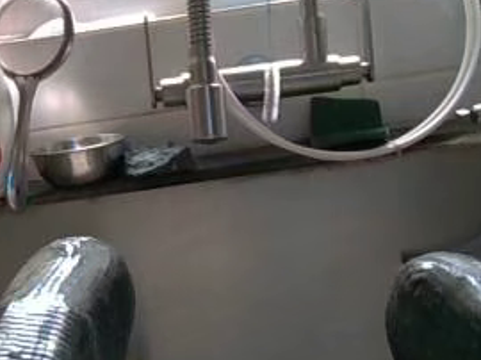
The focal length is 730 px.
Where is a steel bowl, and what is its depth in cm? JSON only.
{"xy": [81, 161], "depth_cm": 58.6}
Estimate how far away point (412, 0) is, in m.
0.626
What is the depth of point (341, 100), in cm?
62.8
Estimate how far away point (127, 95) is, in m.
0.635
